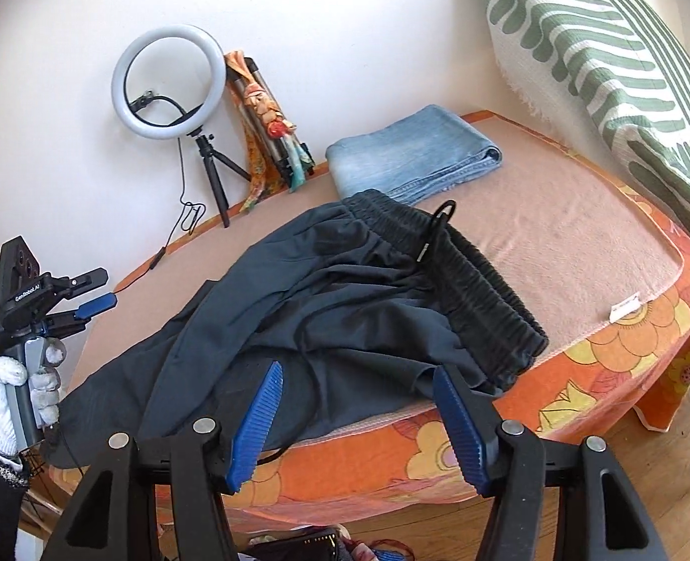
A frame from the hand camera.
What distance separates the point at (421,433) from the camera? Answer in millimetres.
approx. 205 mm
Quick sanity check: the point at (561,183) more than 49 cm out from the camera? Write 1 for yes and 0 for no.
0
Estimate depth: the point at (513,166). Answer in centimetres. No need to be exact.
approx. 40 cm
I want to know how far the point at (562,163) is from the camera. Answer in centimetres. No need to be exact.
approx. 36 cm
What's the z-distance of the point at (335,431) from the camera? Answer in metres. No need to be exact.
approx. 0.23 m
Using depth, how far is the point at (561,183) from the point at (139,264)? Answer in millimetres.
approx. 1005 mm
